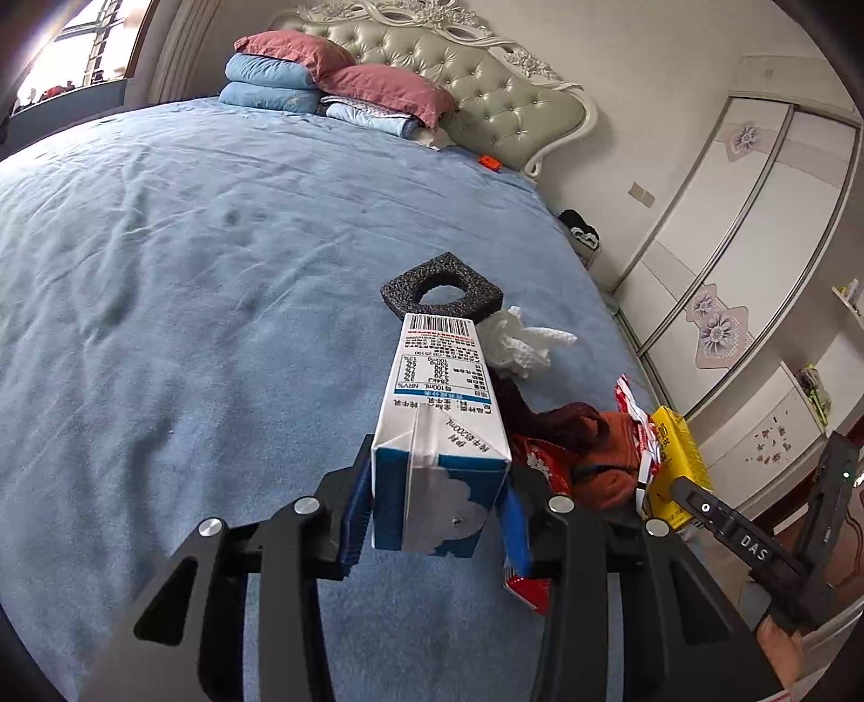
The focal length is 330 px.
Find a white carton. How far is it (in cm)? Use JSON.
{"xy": [439, 447], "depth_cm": 8.7}
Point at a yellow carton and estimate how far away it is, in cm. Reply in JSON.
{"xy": [679, 454], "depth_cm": 21.4}
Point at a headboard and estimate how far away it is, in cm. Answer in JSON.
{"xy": [517, 113], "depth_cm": 141.0}
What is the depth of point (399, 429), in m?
0.091
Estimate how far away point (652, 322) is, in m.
1.603
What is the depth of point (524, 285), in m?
0.425
